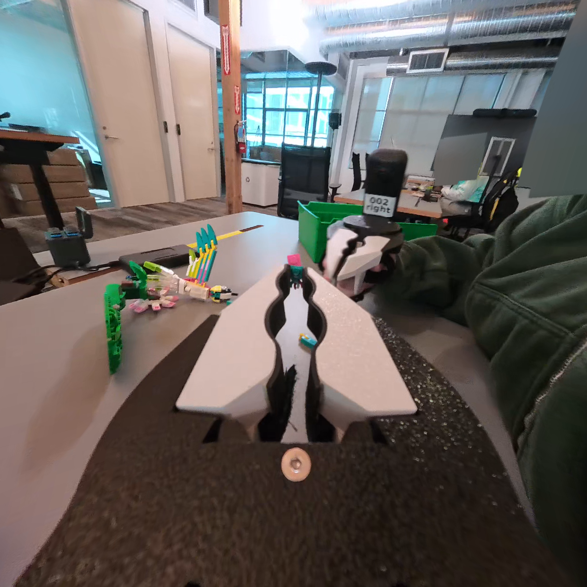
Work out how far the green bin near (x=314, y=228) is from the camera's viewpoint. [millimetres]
Roughly 525 millimetres.
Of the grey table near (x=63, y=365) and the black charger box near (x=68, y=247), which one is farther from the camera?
It would be the black charger box.
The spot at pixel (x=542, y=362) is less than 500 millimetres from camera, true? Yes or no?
yes
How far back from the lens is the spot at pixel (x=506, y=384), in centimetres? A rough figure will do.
The camera is 23 centimetres from the spot at pixel (x=506, y=384).
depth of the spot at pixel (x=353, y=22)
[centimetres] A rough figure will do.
About 379 centimetres.
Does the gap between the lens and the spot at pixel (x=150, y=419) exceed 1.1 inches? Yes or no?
yes
